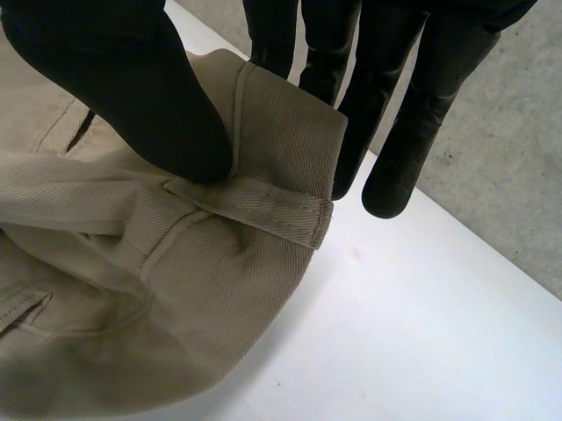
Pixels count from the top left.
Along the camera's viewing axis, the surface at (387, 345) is 10.4 in out.
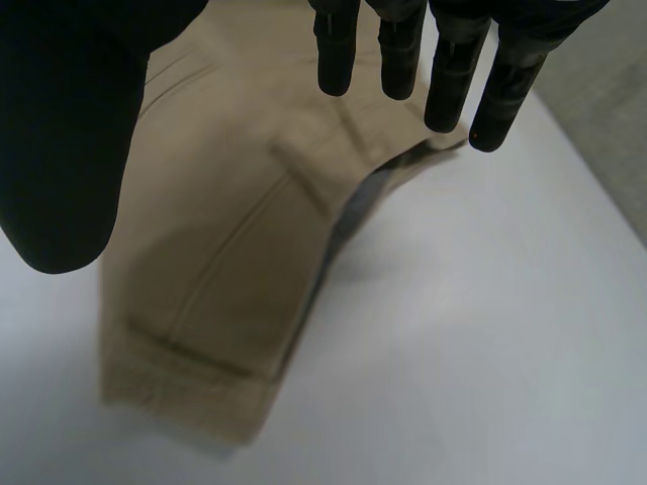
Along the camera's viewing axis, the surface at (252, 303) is 8.2 in out.
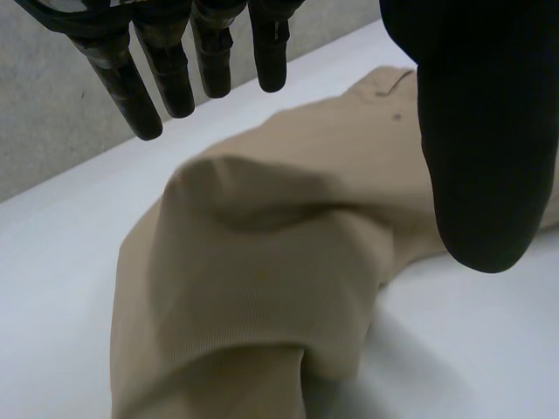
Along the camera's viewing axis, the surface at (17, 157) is 22.9 in out.
